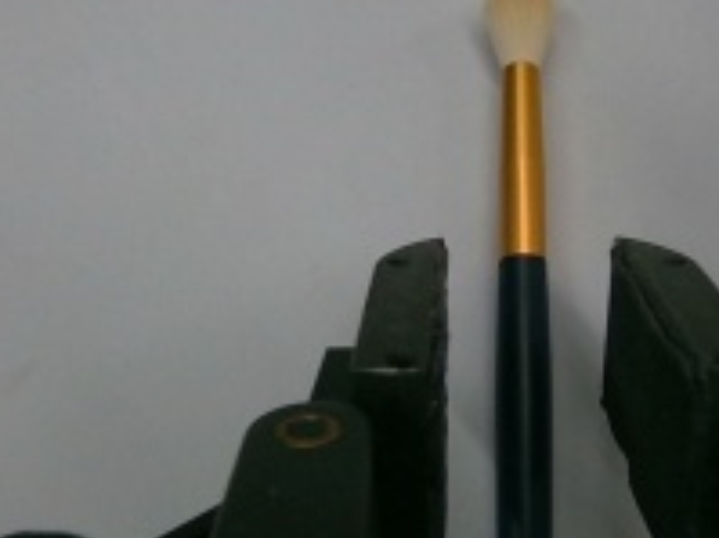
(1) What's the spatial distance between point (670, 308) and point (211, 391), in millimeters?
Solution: 71 mm
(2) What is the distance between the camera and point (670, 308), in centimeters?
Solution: 8 cm
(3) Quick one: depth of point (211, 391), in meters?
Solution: 0.12 m
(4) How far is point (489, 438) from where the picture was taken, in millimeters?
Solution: 113 mm
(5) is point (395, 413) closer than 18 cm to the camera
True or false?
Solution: true
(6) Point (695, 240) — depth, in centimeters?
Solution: 12 cm
